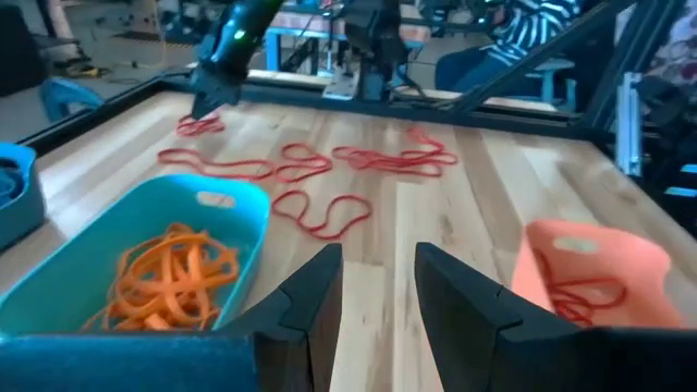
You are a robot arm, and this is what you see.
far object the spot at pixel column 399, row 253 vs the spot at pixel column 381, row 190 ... The spot at pixel column 381, row 190
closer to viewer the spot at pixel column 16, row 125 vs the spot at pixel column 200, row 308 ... The spot at pixel column 200, row 308
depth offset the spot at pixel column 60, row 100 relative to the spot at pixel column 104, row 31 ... -3799 millimetres
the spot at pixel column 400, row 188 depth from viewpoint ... 404 millimetres
